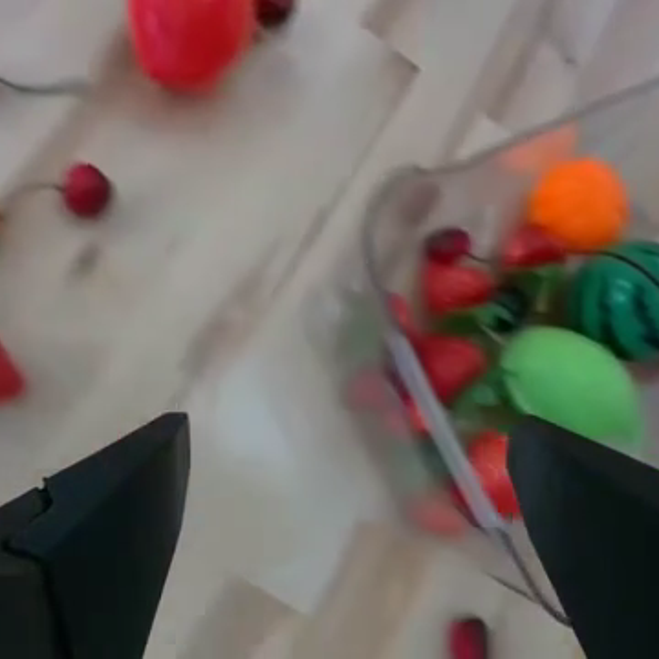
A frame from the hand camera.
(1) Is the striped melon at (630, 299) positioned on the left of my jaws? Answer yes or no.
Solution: no
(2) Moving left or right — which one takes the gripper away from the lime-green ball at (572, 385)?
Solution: left
